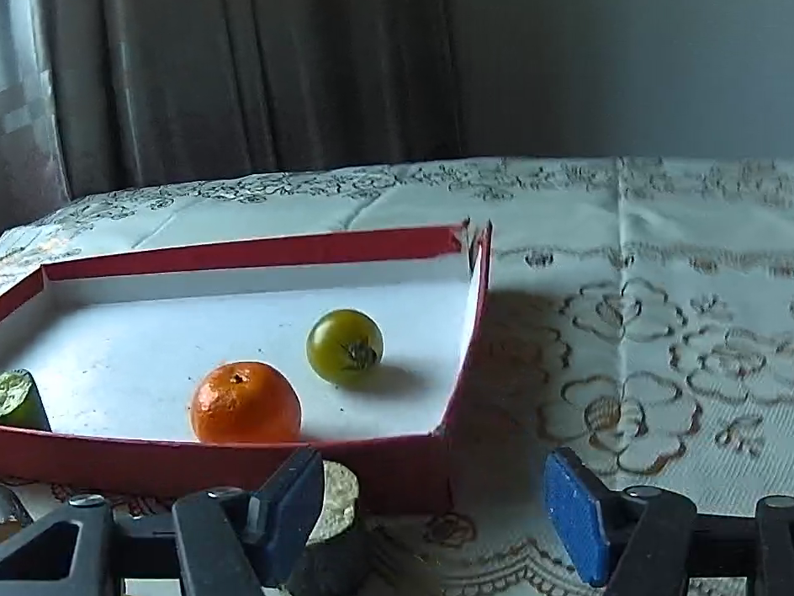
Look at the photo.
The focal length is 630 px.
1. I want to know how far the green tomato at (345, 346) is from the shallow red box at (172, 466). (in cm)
Approx. 9.3 cm.
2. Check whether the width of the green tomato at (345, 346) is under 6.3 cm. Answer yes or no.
Yes.
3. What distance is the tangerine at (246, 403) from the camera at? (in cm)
Approx. 22.7 cm.
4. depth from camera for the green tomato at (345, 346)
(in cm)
Approx. 27.1 cm.
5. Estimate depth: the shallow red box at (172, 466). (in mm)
Approx. 208 mm.
